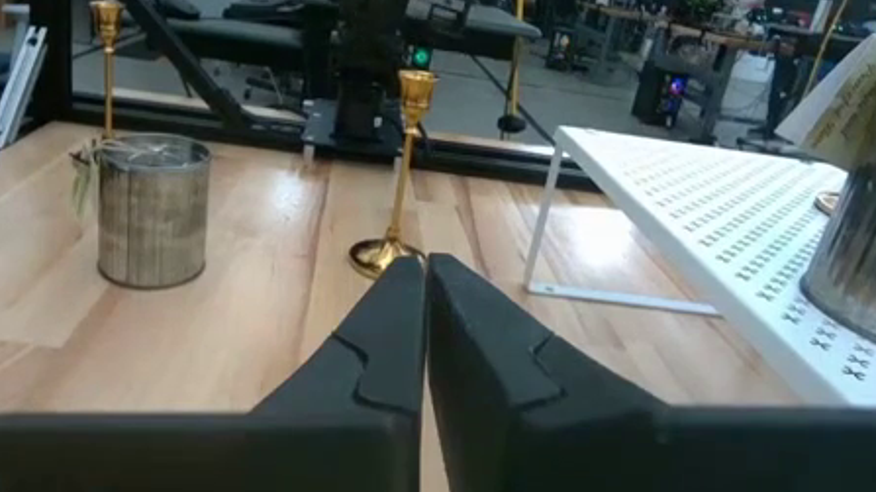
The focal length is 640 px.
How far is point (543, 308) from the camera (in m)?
0.50
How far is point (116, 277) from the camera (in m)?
0.44
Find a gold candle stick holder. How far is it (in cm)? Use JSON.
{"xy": [373, 253], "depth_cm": 53.1}
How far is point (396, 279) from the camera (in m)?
0.09
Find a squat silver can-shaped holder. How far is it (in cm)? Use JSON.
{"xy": [155, 165], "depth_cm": 42.5}
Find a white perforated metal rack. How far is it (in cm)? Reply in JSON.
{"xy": [716, 200], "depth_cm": 36.5}
